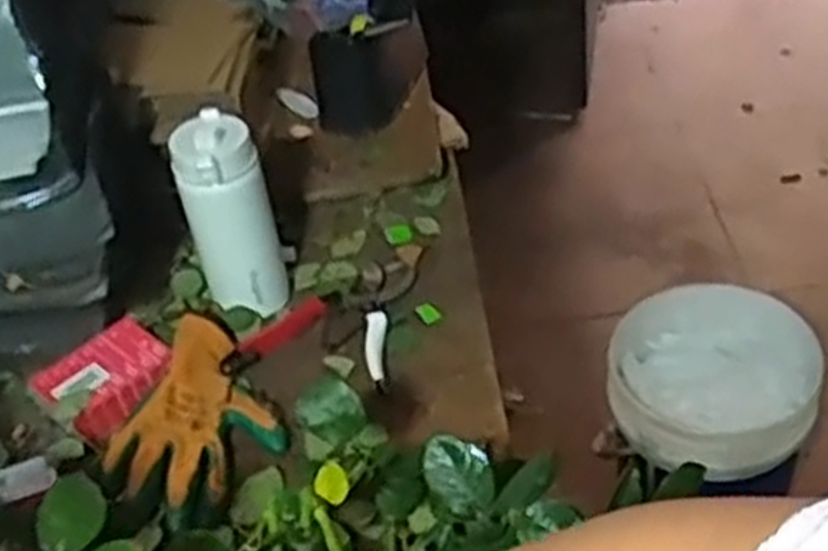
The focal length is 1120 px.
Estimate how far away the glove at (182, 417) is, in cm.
92.5
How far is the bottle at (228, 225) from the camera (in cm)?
100.3
